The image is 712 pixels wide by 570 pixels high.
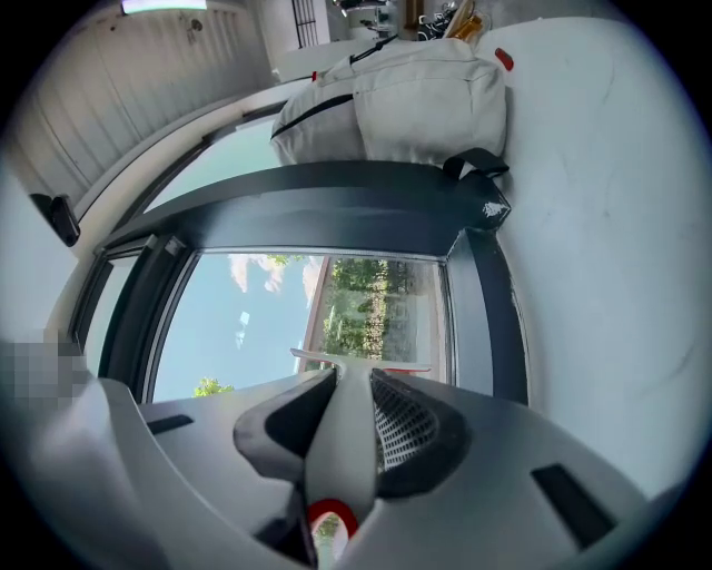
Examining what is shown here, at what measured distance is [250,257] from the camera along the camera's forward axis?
33.0 cm

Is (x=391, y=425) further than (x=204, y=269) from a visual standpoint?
No

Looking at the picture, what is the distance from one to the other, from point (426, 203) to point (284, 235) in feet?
0.72

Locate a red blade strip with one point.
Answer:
(403, 370)

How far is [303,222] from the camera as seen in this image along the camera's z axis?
230 mm

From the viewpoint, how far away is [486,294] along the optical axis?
15.5 cm

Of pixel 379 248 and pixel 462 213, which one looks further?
pixel 379 248

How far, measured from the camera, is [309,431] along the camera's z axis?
73 mm

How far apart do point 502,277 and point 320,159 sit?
0.31m

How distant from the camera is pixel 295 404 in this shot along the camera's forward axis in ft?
0.20

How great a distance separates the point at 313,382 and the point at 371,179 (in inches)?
8.33

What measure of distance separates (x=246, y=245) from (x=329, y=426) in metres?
0.34

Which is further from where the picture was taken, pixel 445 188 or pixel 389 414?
pixel 445 188

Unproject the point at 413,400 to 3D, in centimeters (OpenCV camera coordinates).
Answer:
(2.5, 4.9, 6.2)

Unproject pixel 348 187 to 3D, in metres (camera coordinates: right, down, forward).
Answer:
(-0.008, -0.116, 0.178)

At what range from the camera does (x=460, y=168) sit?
6.38 inches

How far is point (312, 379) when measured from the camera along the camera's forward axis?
3.48 inches

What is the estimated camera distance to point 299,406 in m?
0.07
